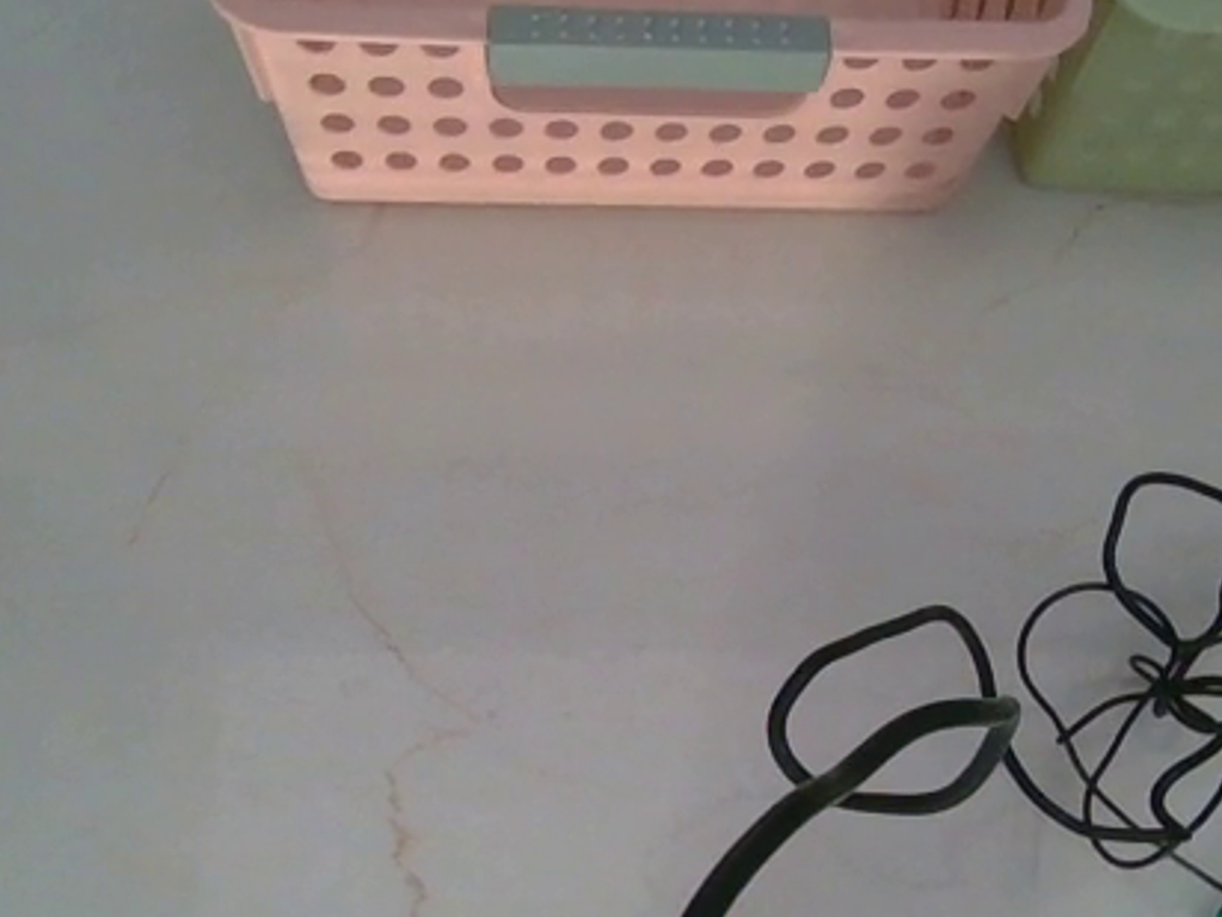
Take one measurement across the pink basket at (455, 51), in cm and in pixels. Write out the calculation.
Physical size ≈ 19.3 cm
Edges: (244, 56), (1054, 56)
Apparent size = 1054 - 244 = 810 px
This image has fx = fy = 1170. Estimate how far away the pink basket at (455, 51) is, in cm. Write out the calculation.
Depth = focal length * physical size / apparent size = 1170 * 19.3 / 810 = 27.9 cm
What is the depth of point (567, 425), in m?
0.326
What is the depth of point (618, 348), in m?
0.334
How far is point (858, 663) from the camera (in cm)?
31.1
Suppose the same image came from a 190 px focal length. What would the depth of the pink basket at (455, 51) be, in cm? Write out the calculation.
Depth = focal length * physical size / apparent size = 190 * 19.3 / 810 = 4.5 cm
